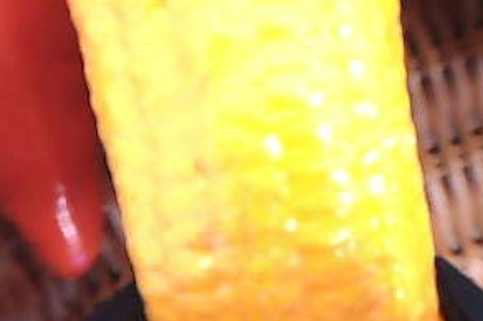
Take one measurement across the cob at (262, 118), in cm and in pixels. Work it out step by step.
Real span ≈ 3.7 cm
Edge pixels: (106, 153), (406, 86)
Span in pixels = √((406 − 106)² + (153 − 86)²) = 307 px
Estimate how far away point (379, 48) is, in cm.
8.7
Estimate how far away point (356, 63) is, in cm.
8.4
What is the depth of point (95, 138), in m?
0.149
